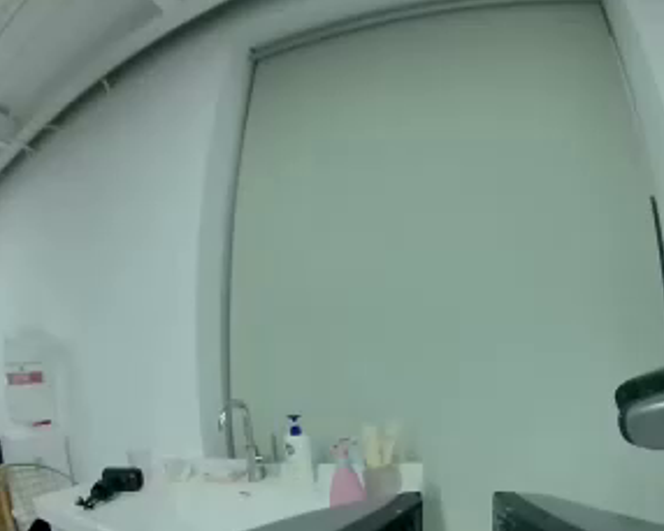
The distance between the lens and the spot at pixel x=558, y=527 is 6.1 cm.
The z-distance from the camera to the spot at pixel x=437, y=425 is 99.4 cm.
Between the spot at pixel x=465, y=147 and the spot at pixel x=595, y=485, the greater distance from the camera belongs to the spot at pixel x=465, y=147.
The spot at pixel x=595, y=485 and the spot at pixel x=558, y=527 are 113.1 cm apart.
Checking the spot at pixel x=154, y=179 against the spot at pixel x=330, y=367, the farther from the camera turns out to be the spot at pixel x=154, y=179.
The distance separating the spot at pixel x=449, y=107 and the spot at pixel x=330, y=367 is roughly 104.4 cm.
